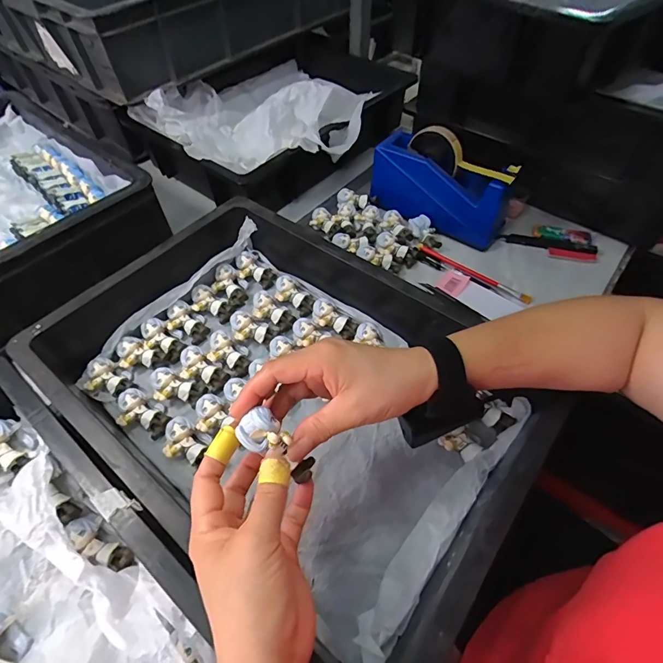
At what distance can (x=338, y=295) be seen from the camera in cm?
49.1

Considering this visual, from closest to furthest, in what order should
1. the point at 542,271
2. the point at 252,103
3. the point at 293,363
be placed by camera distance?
the point at 293,363 < the point at 542,271 < the point at 252,103

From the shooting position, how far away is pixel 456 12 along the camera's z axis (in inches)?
17.24

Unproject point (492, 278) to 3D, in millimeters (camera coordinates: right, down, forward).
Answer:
(206, -68, 503)

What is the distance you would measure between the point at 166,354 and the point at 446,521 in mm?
340

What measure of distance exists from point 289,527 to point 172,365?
26.1cm

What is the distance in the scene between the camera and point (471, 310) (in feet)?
1.550

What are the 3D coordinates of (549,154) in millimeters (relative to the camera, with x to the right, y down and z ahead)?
(268, -217, 486)

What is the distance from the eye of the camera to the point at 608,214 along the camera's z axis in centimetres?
51.7

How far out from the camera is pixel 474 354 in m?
0.292

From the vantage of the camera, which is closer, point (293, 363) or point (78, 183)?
point (293, 363)

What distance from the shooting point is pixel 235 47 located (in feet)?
2.140

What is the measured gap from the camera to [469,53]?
1.527ft

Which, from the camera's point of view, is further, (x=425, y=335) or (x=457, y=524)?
(x=425, y=335)

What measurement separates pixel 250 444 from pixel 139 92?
1.915ft

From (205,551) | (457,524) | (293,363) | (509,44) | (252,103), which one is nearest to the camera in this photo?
(205,551)

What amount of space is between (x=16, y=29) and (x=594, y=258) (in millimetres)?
960

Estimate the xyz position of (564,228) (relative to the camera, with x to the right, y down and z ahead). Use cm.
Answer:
(30.8, -13.7, 52.3)

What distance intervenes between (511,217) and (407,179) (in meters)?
0.156

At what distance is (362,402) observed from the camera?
0.878ft

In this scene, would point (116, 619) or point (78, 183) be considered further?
point (78, 183)

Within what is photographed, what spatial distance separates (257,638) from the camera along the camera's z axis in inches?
7.40

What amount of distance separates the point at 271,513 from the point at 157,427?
0.744 ft
